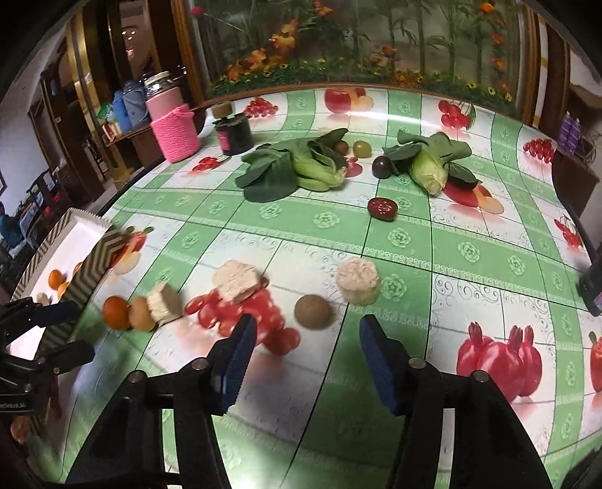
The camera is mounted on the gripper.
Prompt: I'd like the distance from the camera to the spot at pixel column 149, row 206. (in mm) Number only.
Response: 278

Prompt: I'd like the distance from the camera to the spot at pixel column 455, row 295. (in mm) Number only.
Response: 146

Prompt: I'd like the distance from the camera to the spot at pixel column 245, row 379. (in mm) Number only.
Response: 126

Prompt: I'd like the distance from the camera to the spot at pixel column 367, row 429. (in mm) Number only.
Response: 101

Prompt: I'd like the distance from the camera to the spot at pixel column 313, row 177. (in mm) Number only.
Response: 228

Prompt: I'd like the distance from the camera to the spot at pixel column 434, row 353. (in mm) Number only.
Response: 123

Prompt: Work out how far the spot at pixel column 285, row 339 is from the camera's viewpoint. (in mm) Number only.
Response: 142

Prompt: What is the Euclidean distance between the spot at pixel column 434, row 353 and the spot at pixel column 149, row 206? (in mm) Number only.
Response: 375

